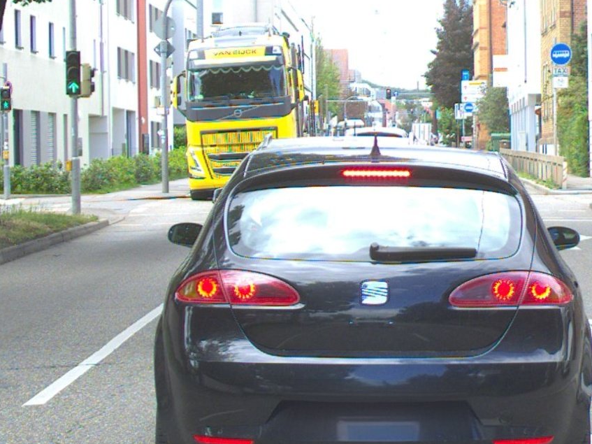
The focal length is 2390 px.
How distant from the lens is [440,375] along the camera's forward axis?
8.87 m

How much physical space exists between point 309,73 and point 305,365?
45576 mm

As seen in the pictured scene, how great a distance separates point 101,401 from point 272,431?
5213 mm

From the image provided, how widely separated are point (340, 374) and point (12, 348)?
30.9 feet

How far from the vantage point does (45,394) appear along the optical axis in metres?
14.6

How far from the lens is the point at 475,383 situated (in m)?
8.86

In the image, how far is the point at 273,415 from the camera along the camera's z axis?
888 cm

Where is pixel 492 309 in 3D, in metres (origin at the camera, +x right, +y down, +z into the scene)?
(0.74, 0.32, 8.97)

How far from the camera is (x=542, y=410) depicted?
893cm

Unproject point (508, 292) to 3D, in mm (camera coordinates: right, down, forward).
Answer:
(800, 265, 9009)

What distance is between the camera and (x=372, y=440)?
347 inches

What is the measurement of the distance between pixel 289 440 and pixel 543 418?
0.96 meters

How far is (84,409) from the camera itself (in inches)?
538

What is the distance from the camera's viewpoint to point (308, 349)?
29.3ft

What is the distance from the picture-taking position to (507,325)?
8.96 m

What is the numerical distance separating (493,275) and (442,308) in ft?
0.74

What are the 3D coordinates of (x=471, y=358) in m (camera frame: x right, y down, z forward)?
(0.65, 0.50, 8.82)

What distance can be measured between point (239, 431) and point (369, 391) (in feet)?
1.75
